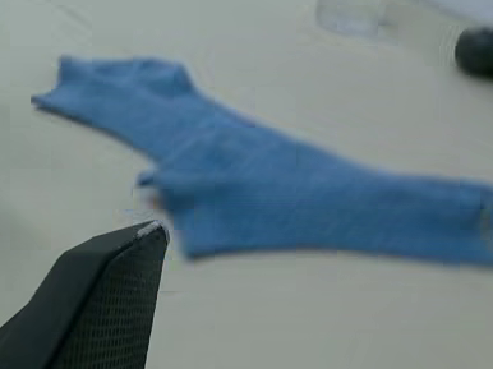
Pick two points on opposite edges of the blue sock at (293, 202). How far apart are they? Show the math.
Physical size ≈ 26.9 cm
Edge pixels: (33, 102), (449, 262)
Apparent size = √((449 − 33)² + (262 − 102)²) = 446 px
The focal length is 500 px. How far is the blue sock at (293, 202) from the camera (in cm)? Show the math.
Depth = focal length × physical size ÷ apparent size = 500 × 26.9 ÷ 446 = 30.2 cm
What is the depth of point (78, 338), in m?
0.062
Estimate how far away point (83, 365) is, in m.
0.064
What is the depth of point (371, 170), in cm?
32.0
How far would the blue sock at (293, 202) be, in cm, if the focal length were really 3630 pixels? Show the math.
Depth = focal length × physical size ÷ apparent size = 3630 × 26.9 ÷ 446 = 218.9 cm
